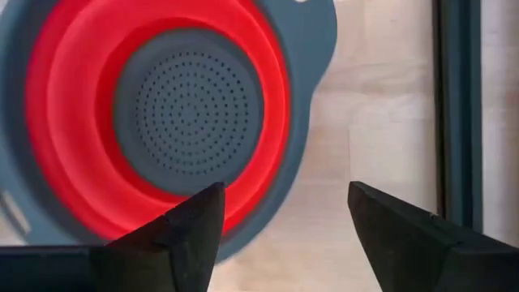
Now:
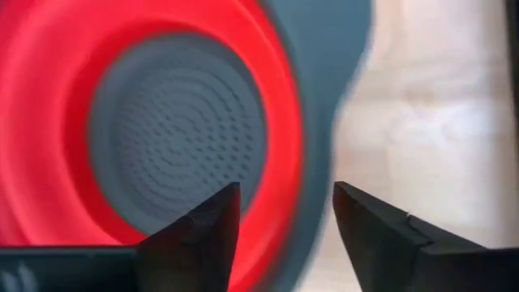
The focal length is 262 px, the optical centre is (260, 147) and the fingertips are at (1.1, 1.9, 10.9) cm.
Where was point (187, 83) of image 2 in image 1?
[197, 68]
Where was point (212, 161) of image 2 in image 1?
[216, 132]
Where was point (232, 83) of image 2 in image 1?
[233, 70]
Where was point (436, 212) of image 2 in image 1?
[381, 174]
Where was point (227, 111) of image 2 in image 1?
[228, 92]
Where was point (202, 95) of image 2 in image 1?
[211, 78]
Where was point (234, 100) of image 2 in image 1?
[234, 84]
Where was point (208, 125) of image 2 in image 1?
[214, 103]
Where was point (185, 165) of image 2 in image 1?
[193, 134]
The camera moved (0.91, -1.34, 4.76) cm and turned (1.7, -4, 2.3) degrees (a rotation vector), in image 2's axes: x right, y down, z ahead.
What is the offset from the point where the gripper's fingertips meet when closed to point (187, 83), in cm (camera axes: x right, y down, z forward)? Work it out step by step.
Match in image 1: (197, 68)
Lens distortion: small
With the camera's turn undone = (197, 68) rotated by (-1.7, 4, -2.3) degrees = (214, 80)
Shift in x = 214 - 187 = 27 px
Pixels from centre = 214 - 260 = -46 px
Depth = (focal length · move right - pixels from centre · move ahead) / shift = (262 · 0.91 - (-46) · 4.76) / 27 = (238.42 - (-218.96)) / 27 = 457.38 / 27 = 16.9 cm
Right of the camera = (x - centre x) · depth / focal length = (187 - 260) · 16.9 / 262 = -4.7 cm
Down from the camera = (y - centre y) · depth / focal length = (83 - 147) · 16.9 / 262 = -4.1 cm
From the fingertips = (right, down, depth) - fingertips = (-4.7, -4.1, 16.9) - (1.1, 1.9, 10.9) = (-5.8, -6.0, 6.0) cm
Between the fingers? no
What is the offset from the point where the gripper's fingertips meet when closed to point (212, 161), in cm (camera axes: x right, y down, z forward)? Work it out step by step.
Match in image 1: (216, 132)
Lens distortion: small
With the camera's turn undone = (216, 132) rotated by (-1.7, 4, -2.3) degrees = (234, 141)
Shift in x = 234 - 212 = 22 px
Pixels from centre = 234 - 260 = -26 px
Depth = (focal length · move right - pixels from centre · move ahead) / shift = (262 · 0.91 - (-26) · 4.76) / 22 = (238.42 - (-123.76)) / 22 = 362.18 / 22 = 16.5 cm
Right of the camera = (x - centre x) · depth / focal length = (212 - 260) · 16.5 / 262 = -3.0 cm
Down from the camera = (y - centre y) · depth / focal length = (161 - 147) · 16.5 / 262 = 0.9 cm
From the fingertips = (right, down, depth) - fingertips = (-3.0, 0.9, 16.5) - (1.1, 1.9, 10.9) = (-4.1, -1.0, 5.6) cm
Between the fingers? no
